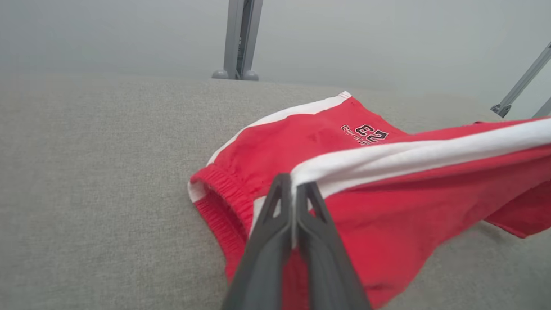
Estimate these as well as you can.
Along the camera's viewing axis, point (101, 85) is 13.6 inches out.
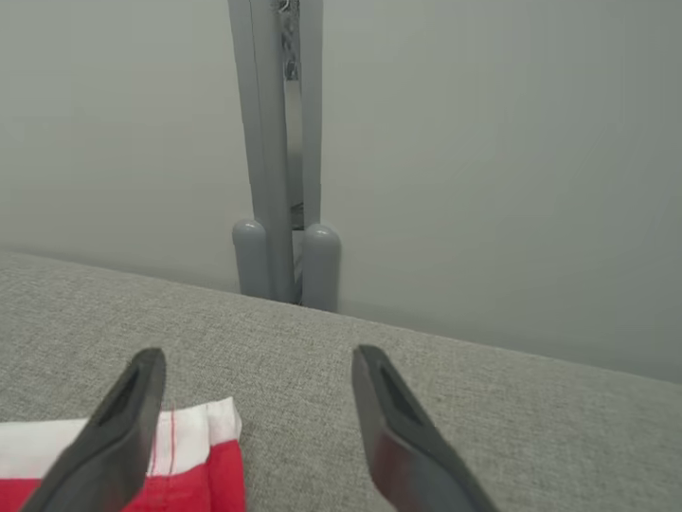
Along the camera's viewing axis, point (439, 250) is 19.0 inches out.
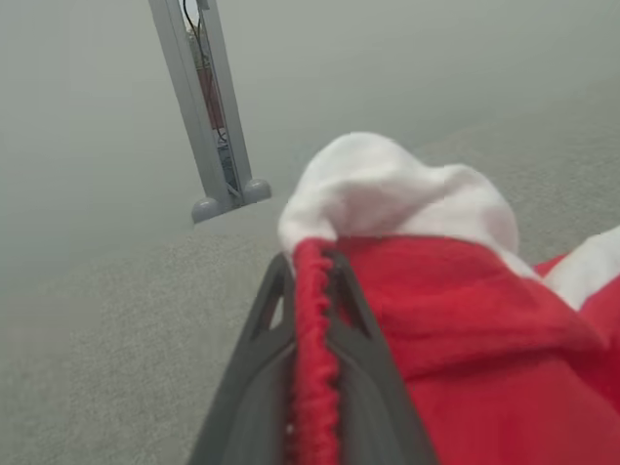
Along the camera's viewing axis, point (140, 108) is 22.6 inches out.
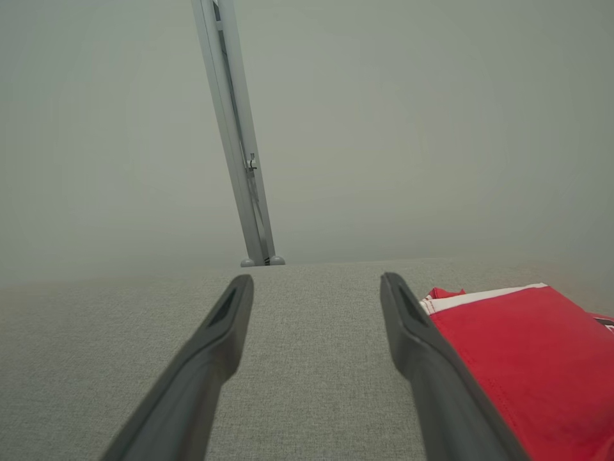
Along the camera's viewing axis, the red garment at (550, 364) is 8.0 inches out.
